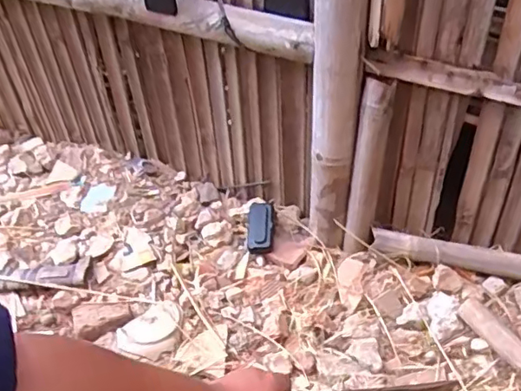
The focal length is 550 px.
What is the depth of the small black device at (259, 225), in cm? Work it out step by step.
Opposite edges: (261, 201), (260, 254)
True size ≈ 10.4 cm
Size in the image = √((261 - 260)² + (254 - 201)²) = 53 px
Depth = focal length · true size / size in the image = 550 · 10.4 / 53 = 107.9 cm
